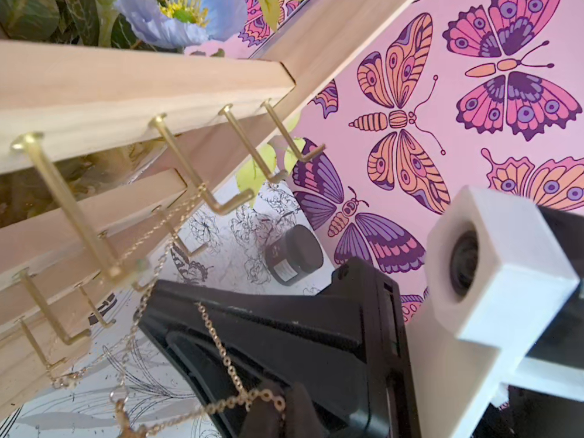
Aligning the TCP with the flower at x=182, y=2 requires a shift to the left.
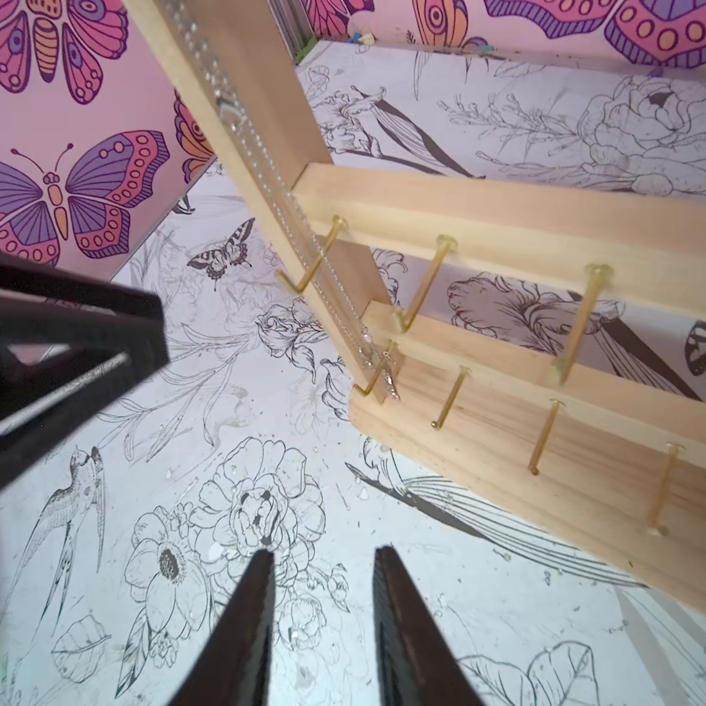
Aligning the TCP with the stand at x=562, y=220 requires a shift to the right.
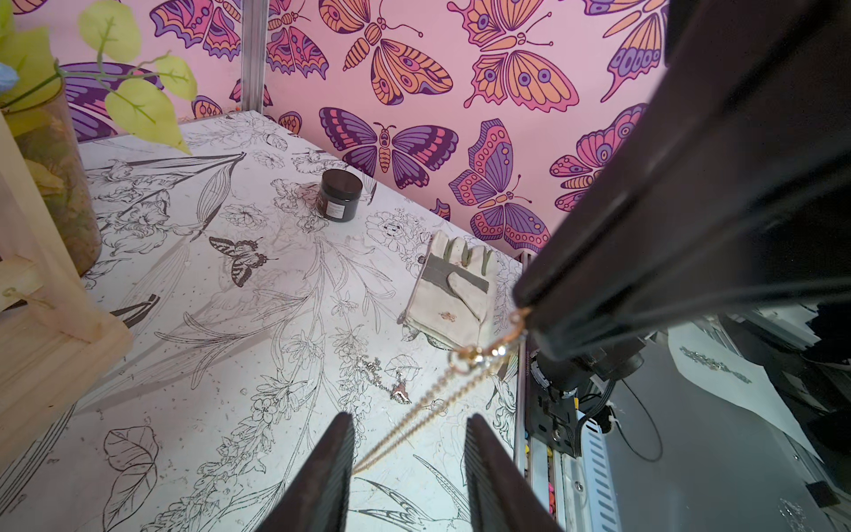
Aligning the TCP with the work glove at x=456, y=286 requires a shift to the right.
